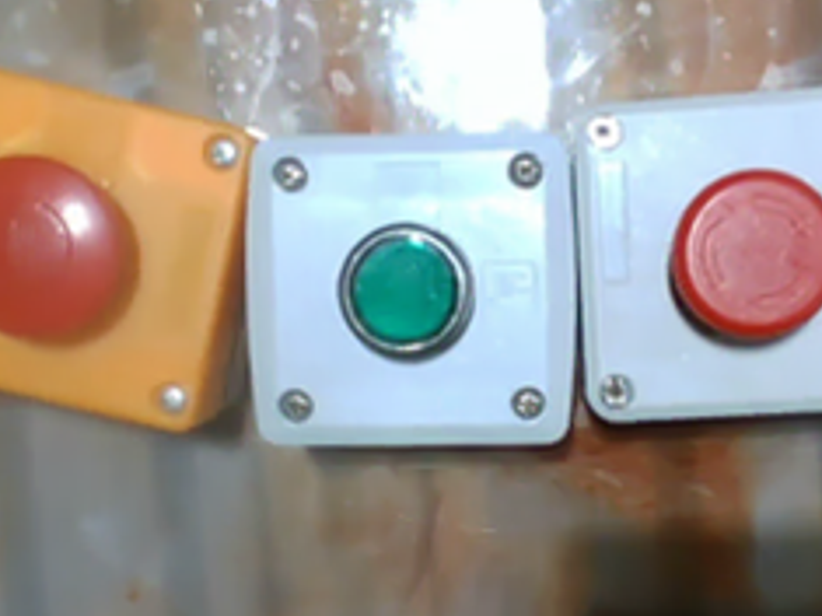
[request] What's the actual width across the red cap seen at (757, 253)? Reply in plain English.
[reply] Approximately 3.5 cm.
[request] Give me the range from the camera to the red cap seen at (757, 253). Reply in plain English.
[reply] It's 32.9 cm away.
